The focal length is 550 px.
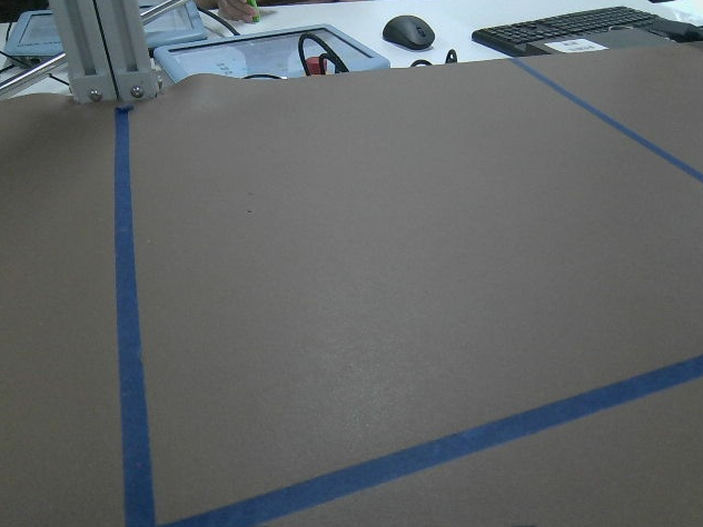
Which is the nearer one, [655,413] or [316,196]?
[655,413]

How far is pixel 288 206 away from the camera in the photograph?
0.354 m

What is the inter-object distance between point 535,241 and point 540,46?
1.875 feet

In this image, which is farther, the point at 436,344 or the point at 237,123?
the point at 237,123

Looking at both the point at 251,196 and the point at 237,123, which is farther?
the point at 237,123

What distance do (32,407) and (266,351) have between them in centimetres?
9.7

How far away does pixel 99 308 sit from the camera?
28.2 cm

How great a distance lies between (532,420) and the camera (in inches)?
8.81

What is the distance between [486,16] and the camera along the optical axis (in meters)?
0.939

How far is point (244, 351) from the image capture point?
25.8 cm

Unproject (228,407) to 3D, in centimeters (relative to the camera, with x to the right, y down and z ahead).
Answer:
(-5.1, 6.1, 23.4)

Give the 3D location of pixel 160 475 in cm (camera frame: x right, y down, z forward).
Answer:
(-7.2, 8.0, 21.1)

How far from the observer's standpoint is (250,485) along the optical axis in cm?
20.7

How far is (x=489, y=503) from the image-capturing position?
7.79 inches

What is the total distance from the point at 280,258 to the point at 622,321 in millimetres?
186

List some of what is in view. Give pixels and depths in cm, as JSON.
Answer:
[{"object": "aluminium post", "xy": [102, 47], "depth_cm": 45.8}, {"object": "keyboard", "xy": [564, 25], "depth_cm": 84.3}]

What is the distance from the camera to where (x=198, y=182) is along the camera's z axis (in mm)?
376

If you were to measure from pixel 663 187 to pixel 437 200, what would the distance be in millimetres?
164
